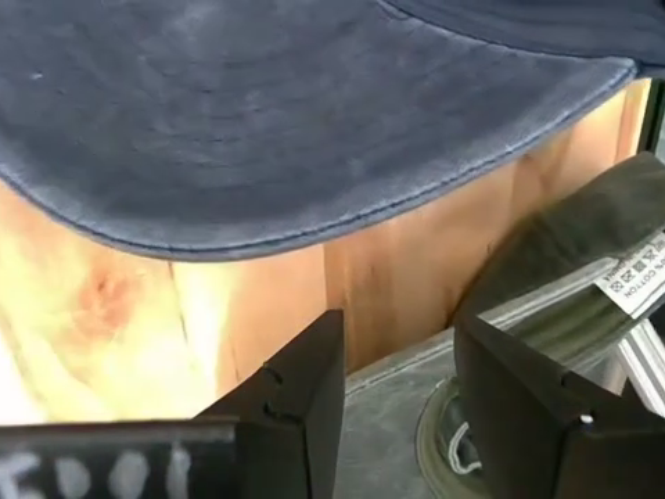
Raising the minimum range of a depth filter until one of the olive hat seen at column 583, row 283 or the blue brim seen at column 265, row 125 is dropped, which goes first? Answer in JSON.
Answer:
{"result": "the blue brim"}
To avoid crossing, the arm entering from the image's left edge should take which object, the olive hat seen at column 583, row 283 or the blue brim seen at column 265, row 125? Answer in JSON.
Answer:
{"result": "the blue brim"}
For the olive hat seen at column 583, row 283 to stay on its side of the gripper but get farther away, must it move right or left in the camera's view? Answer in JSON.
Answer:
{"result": "right"}
